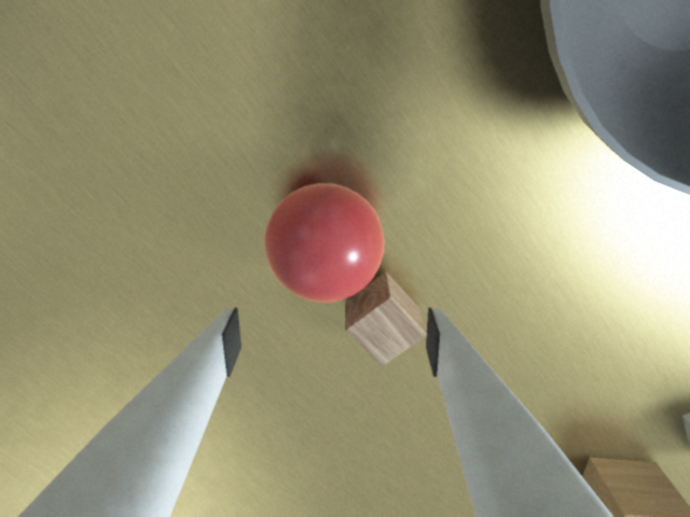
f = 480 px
1. how far is the ball at (323,242) off the gripper line vertically in the hand cam
(Unit: mm)
up: 17 mm
2. tcp to the cube at (384,319) along the approach axis, how far
(Unit: mm)
approximately 68 mm
3. How far are the fingers' ends from the cube at (634,488)? (Unit: mm)
approximately 255 mm
4. How far the fingers are from point (261,299)? (Unit: mm)
approximately 113 mm
5. In this picture, the cube at (384,319) is left of the gripper or right?
right
6. Identify whether point (286,479) is left or right of the gripper in the image.
left
7. how much sideways and how much vertical for the gripper to target point (321,187)
(Unit: mm)
left: 7 mm, then up: 35 mm
